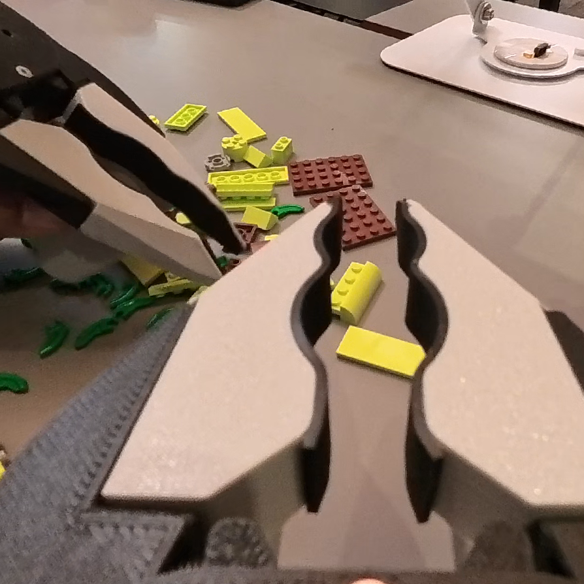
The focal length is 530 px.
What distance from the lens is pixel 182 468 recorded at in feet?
0.236

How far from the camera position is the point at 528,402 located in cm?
7.3

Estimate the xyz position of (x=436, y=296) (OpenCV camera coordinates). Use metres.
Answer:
(0.028, 0.000, 0.095)

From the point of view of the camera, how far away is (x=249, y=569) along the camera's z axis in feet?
0.188

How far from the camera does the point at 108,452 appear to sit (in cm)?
7.6

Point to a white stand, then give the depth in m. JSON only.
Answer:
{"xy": [532, 72], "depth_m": 0.387}

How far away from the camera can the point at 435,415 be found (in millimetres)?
74

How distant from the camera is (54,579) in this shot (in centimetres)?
6.4

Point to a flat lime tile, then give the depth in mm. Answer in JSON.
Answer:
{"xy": [379, 350], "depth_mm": 221}

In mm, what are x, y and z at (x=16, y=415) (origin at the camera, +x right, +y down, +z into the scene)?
(-100, 45, 225)

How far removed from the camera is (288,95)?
406mm

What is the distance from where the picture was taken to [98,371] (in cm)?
23.5
